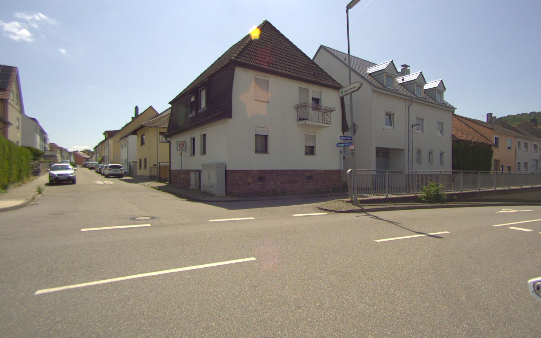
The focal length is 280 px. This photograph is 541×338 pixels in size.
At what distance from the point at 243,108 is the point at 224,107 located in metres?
1.32

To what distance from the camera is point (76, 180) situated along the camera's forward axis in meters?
23.5

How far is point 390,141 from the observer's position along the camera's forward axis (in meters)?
23.3

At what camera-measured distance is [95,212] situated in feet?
28.2

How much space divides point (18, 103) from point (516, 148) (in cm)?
7441

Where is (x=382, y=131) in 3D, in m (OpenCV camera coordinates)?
(8.99, -3.14, 22.68)

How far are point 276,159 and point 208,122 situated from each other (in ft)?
14.9

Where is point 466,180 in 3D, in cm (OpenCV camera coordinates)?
(1273, 62, 1823)

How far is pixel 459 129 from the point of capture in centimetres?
3315

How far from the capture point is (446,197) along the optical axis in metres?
16.6

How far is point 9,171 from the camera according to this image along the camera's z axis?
17.2m

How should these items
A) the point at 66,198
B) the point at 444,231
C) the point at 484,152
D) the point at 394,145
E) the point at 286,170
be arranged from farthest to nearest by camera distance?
the point at 484,152, the point at 394,145, the point at 286,170, the point at 66,198, the point at 444,231

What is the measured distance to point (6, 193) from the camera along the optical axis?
1321 centimetres

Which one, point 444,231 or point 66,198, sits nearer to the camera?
point 444,231

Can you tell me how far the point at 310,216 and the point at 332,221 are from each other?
101 centimetres

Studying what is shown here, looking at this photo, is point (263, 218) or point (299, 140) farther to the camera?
point (299, 140)

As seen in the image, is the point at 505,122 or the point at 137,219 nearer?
the point at 137,219

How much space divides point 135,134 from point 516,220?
43.0m

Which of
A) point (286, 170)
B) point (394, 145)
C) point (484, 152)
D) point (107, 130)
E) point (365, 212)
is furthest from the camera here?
point (107, 130)

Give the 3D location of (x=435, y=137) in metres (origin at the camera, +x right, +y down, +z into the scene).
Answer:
(16.23, -3.20, 27.66)

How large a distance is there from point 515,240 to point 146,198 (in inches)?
520

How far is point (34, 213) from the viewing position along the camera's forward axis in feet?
27.6

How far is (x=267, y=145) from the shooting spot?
16.1 m
